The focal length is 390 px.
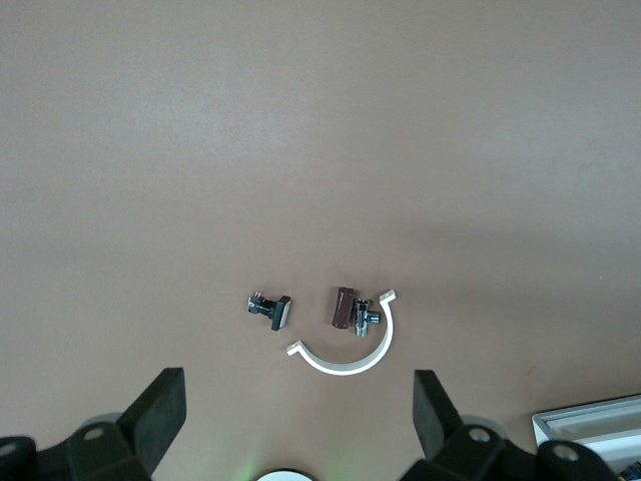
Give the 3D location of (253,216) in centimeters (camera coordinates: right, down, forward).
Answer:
(-11.0, -4.4, 61.3)

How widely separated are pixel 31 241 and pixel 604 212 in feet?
2.999

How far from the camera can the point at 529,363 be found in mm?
638

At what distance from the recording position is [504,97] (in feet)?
1.839

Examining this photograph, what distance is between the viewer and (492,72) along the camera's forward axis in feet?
1.820

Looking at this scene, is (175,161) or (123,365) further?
(123,365)

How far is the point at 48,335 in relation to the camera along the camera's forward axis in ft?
2.195

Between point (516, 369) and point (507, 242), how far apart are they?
0.218m

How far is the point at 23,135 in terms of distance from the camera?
1.984 feet

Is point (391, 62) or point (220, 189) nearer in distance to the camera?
point (391, 62)

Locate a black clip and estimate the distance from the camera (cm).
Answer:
[272,309], 61.8 cm

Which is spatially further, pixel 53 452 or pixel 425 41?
pixel 425 41

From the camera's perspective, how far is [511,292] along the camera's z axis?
0.616m

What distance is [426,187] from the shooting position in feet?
1.940

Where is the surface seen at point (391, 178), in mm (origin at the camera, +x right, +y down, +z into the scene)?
(103, -100, 591)

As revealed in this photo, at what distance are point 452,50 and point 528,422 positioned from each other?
61.4 cm

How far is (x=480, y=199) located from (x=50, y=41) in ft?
2.259

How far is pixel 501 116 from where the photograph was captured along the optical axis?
0.566 metres

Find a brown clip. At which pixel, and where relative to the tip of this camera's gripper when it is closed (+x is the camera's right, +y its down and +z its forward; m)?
(344, 307), offset (0.042, 0.035, 0.445)

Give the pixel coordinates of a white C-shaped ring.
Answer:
(353, 369)
